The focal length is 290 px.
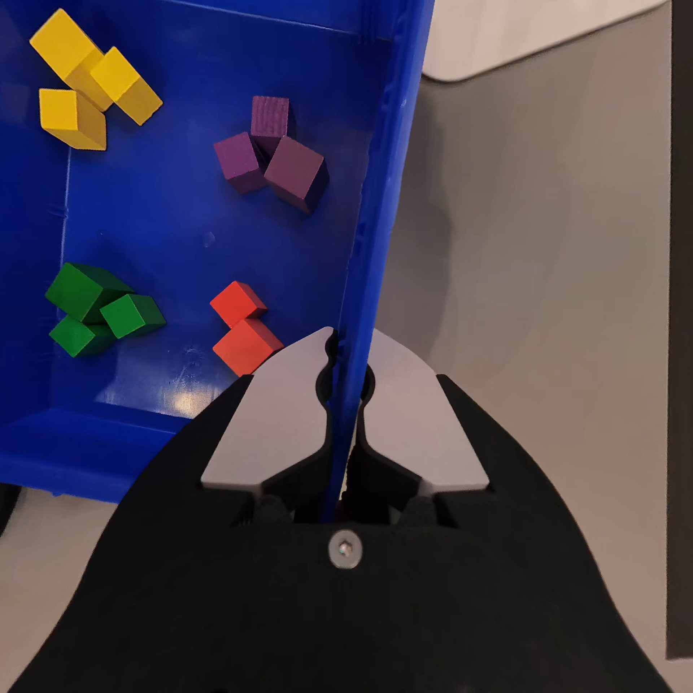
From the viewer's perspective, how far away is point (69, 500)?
0.671 feet

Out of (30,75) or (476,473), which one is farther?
(30,75)

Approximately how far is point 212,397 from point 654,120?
31.7cm

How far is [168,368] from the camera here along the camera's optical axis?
0.188 meters

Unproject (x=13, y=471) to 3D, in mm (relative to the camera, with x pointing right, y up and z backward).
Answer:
(-171, -64, -149)

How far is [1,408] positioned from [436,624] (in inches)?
9.61

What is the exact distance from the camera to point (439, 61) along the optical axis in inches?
6.64

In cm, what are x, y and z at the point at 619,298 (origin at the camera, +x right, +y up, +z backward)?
(17.0, 3.0, -18.2)

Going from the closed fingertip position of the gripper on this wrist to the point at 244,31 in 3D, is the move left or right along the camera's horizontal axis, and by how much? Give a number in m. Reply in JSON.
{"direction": "left", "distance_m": 0.058}

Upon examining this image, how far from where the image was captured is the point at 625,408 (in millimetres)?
188

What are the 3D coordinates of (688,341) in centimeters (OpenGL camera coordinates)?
(21.5, 0.3, -18.3)

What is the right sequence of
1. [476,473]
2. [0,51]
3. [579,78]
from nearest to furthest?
[476,473]
[0,51]
[579,78]

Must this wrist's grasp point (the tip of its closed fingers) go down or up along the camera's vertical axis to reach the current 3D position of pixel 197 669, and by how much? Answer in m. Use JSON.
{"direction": "down", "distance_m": 0.050}

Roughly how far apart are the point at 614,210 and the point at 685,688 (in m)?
0.333

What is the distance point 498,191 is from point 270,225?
141 millimetres

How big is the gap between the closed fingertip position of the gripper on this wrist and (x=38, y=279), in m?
0.187

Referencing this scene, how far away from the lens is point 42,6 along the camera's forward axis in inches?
6.04

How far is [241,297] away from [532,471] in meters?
0.152

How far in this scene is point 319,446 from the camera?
7.2 centimetres

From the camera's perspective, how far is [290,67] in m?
0.167

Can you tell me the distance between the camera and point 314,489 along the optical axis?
0.241ft

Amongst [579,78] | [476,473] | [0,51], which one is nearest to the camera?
[476,473]

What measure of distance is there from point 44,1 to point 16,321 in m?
0.171

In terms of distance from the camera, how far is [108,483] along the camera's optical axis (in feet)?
0.487

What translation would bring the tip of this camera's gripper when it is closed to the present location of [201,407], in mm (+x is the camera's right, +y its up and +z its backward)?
(-95, -48, -47)

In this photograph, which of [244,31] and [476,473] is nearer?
[476,473]
